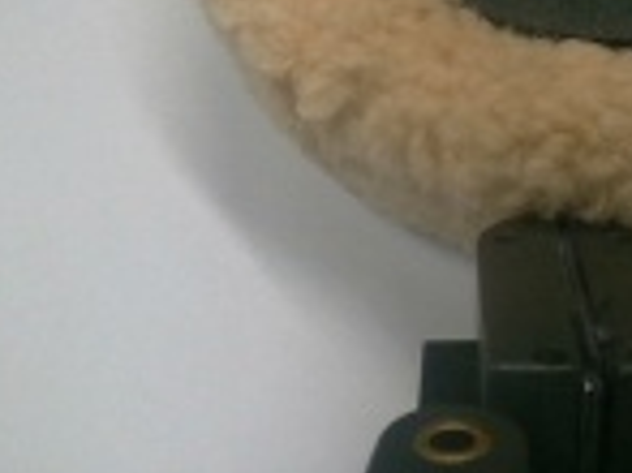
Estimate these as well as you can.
Estimate how far from the lens the surface at [586, 32] is.
4 in
Please tell me the depth of the surface at [470, 208] as seen from the camera.
4 in
Depth estimate for the surface at [15, 311], please.
5 in
